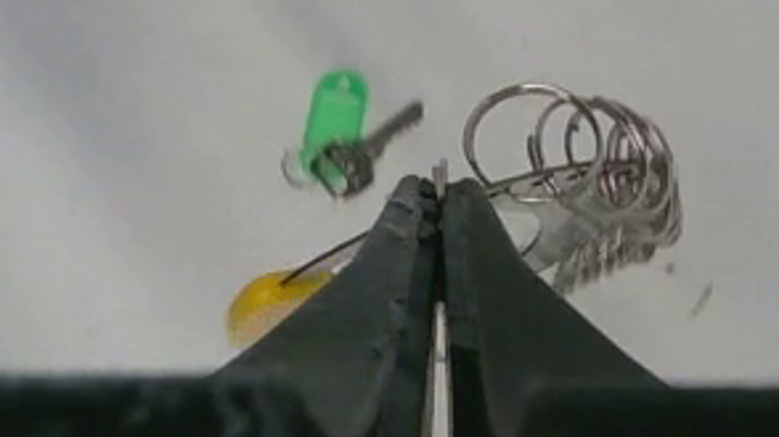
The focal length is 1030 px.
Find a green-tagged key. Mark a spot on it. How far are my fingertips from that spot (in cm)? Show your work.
Where the fingertips would meet: pixel (441, 201), depth: about 14.9 cm
Green-tagged key: pixel (337, 96), depth: about 42.8 cm
Ahead = object depth - fingertip depth = 42.8 - 14.9 = 27.9 cm
Right of the fingertips: about -4.6 cm
Down from the fingertips: about -1.0 cm
Total distance = sqrt(ahead^2 + right^2 + down^2) = sqrt(27.9^2 + (-4.6)^2 + (-1.0)^2) = 28.3 cm
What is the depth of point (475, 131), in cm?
41.9
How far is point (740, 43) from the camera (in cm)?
42.4
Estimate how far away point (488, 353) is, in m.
0.084
